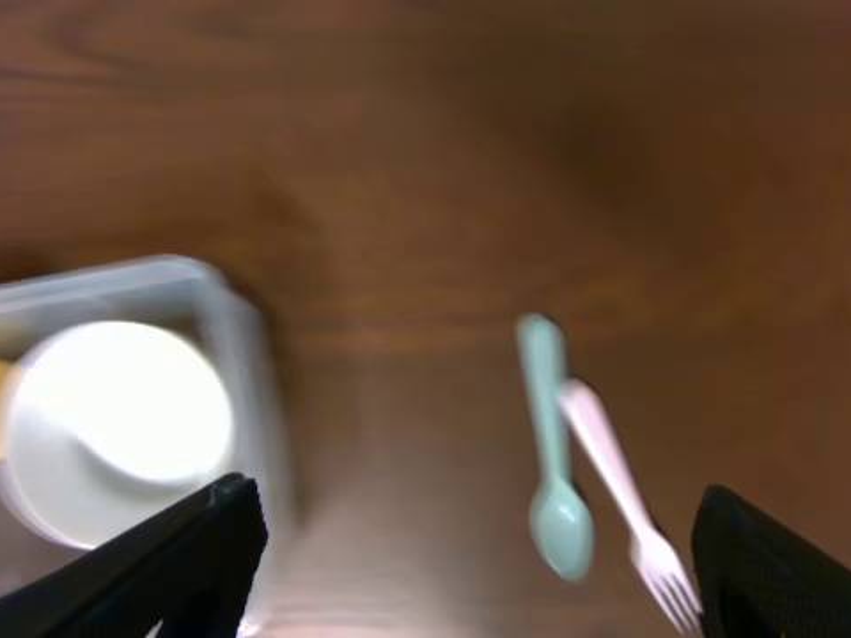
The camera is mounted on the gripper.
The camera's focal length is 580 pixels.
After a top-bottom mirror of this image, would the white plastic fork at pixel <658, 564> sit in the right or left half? right
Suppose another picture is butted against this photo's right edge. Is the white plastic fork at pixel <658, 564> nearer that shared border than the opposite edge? yes
